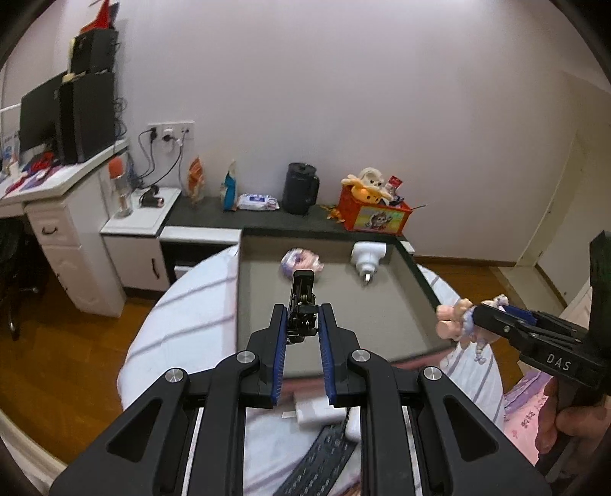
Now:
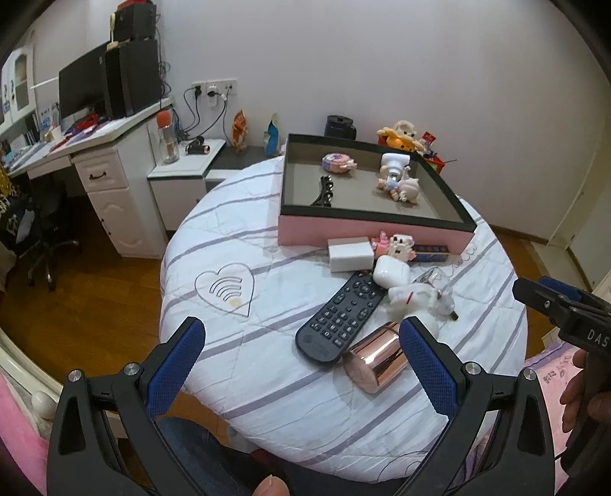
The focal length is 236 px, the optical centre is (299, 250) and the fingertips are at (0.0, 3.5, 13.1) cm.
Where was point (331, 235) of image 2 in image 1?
[298, 388]
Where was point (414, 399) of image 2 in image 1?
out of view
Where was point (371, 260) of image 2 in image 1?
[343, 415]
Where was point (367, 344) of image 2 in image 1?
out of view
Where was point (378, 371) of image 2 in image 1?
out of view
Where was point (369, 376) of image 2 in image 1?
out of view
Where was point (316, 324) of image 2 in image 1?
[289, 489]
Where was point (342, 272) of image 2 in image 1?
[312, 426]
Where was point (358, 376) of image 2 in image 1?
out of view
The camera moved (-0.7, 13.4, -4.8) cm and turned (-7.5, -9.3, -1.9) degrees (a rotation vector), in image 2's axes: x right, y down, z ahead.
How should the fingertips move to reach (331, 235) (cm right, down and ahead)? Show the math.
Match in image 1: (298, 388)
Lens distortion: too large to triangulate
Depth by eye ≈ 27.7 cm
Right of the camera = (x − centre x) × depth ÷ focal length = (331 − 299) × 27.7 ÷ 236 = 3.8 cm
Down from the camera = (y − centre y) × depth ÷ focal length = (235 − 250) × 27.7 ÷ 236 = -1.8 cm
From the fingertips = (right, down, depth) − fingertips = (3.8, -1.8, 27.7) − (0.0, 3.5, 13.1) = (3.8, -5.3, 14.6) cm
Between the fingers? no
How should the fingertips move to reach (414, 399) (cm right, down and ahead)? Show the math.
Match in image 1: out of view, so can't triangulate
Depth by eye ≈ 16.7 cm
Right of the camera ≈ 10.6 cm
Down from the camera ≈ 13.8 cm
From the fingertips = (right, down, depth) − fingertips = (10.6, 13.8, 16.7) − (0.0, 3.5, 13.1) = (10.6, 10.3, 3.6) cm
Between the fingers? no
